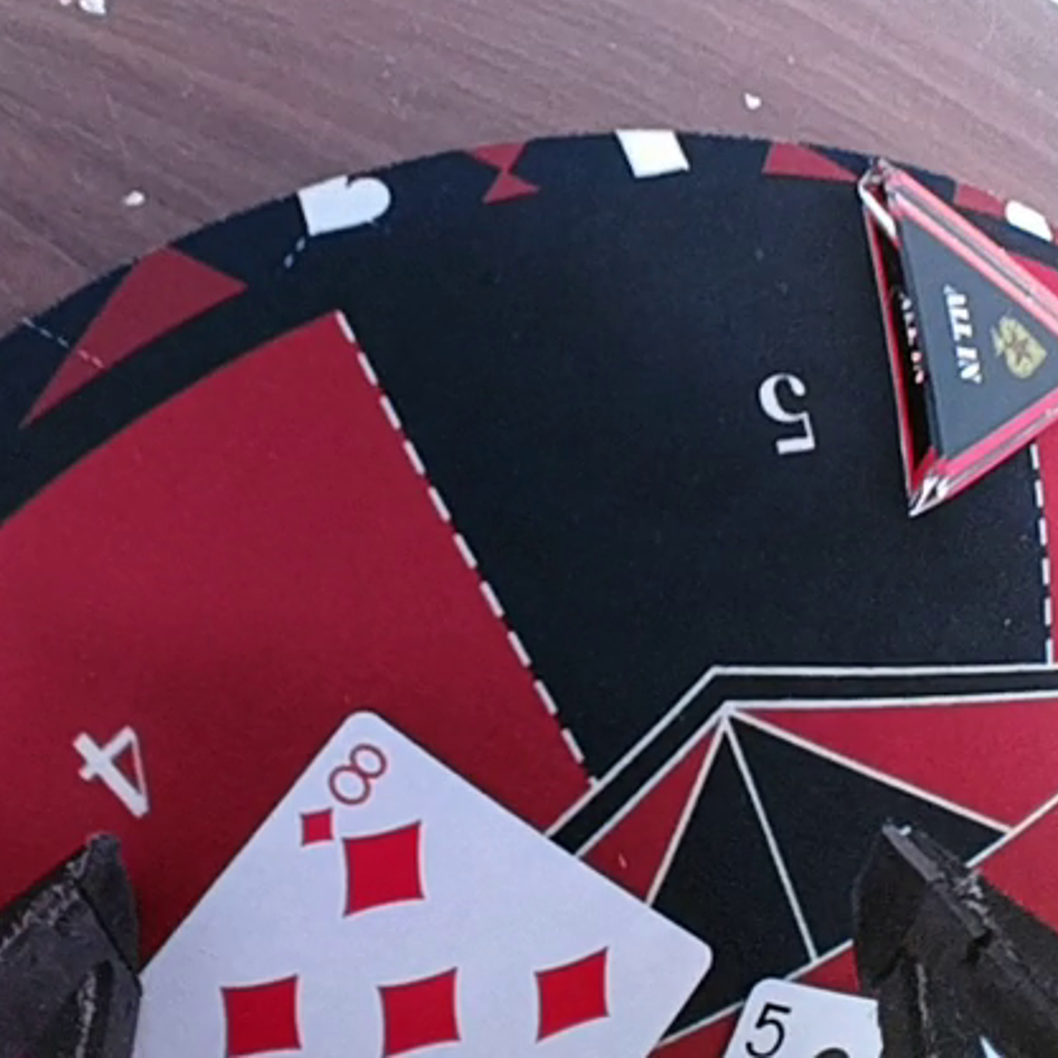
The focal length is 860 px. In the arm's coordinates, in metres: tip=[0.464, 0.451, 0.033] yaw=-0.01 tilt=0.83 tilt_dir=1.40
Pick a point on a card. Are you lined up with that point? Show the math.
Card: pixel (394, 917)
Going straight down, the gripper lands at: (489, 892)
Error right in the image ~ -0.012 m
Error up in the image ~ -0.003 m
Image right, in the arm's axes = (cos(yaw), sin(yaw)) = (cos(-0.01), sin(-0.01)) = (1.000, -0.010)
Image up, in the arm's axes = (-sin(yaw), cos(yaw)) = (0.010, 1.000)
Move = error right * image right + error up * image up = -0.012 * (1.000, -0.010) + (-0.003) * (0.010, 1.000) = (-0.012, -0.003) m
Target = tip + move = (0.464, 0.451) + (-0.012, -0.003) = (0.452, 0.448) m
Distance to move = sqrt((-0.012)**2 + (-0.003)**2) = 0.012 m
Lined up (within 0.02 m)? 0.012 < 0.02, so yes
